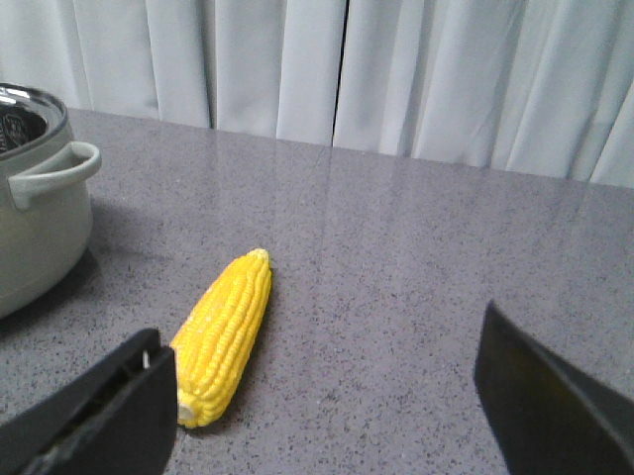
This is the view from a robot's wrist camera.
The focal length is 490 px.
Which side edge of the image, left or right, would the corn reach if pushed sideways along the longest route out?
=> Right
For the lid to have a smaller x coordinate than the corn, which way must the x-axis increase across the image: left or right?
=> Right
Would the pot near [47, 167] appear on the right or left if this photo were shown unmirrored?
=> Left
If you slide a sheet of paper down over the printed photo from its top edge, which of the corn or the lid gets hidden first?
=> The lid
